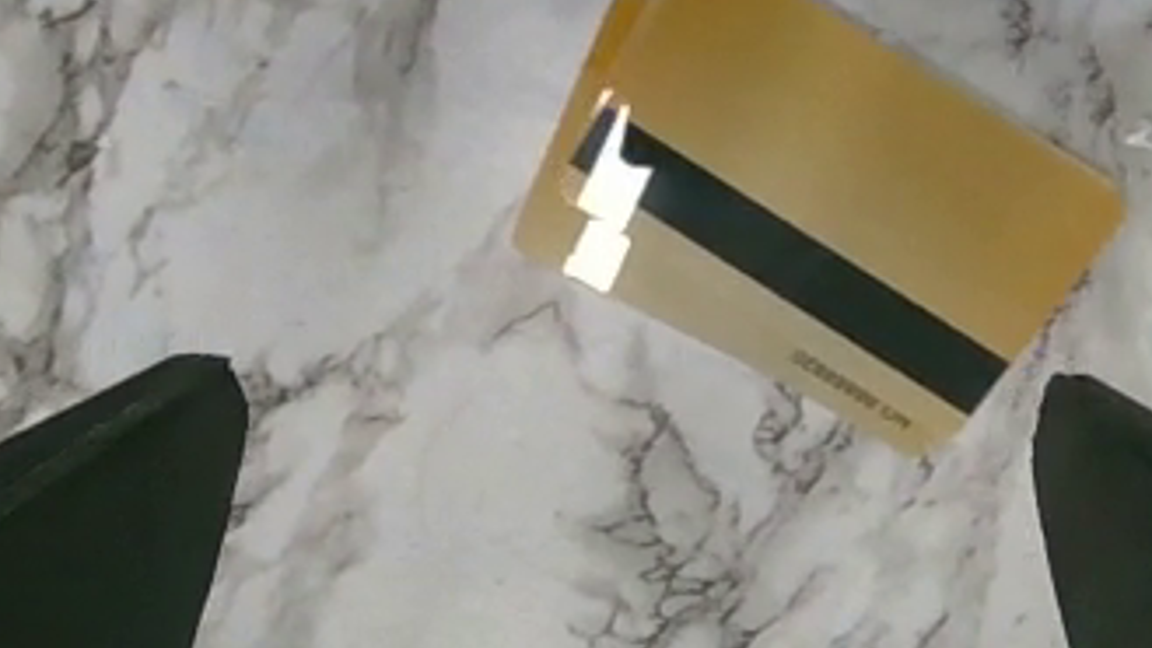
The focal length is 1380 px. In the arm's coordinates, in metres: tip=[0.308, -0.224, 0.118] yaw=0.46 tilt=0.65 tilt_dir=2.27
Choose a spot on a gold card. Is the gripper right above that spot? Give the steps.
Gold card: at (761, 176)
Going straight down, the gripper lands at: (747, 207)
Offset right in the image ~ 0.003 m
Offset up in the image ~ 0.005 m
Image right, in the arm's axes = (cos(yaw), sin(yaw)) = (cos(0.46), sin(0.46)) = (0.896, 0.444)
Image up, in the arm's axes = (-sin(yaw), cos(yaw)) = (-0.444, 0.896)
Move = offset right * image right + offset up * image up = 0.003 * (0.896, 0.444) + 0.005 * (-0.444, 0.896) = (0.000, 0.006) m
New position = tip + move = (0.308, -0.224) + (0.000, 0.006) = (0.308, -0.218) m
Distance to move = sqrt(0.000**2 + 0.006**2) = 0.006 m
Lined up (within 0.02 m)? 0.006 < 0.02, so yes
